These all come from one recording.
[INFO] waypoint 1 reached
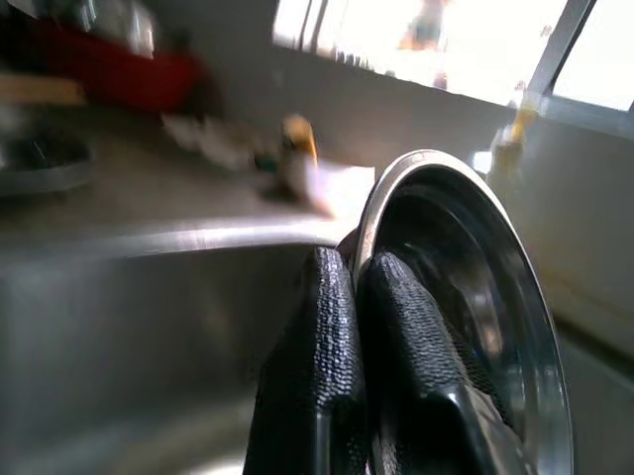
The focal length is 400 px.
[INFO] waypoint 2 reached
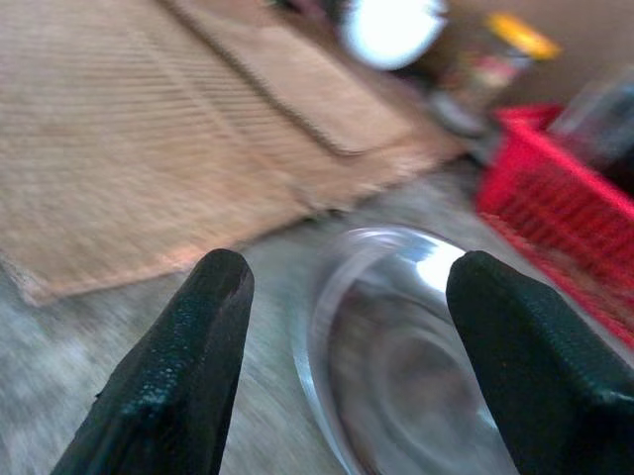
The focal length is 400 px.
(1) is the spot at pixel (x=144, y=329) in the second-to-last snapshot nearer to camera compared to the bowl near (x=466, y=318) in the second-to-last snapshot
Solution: no
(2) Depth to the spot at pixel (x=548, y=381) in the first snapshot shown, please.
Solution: 6.9 inches
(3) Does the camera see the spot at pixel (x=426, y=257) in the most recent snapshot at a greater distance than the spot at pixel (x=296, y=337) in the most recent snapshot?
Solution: yes
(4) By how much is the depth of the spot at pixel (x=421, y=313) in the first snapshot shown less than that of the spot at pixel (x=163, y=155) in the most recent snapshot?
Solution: 5.4 inches
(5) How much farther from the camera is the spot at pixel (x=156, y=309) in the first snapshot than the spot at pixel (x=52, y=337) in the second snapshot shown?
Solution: 7.3 inches
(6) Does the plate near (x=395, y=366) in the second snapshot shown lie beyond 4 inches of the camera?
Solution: yes
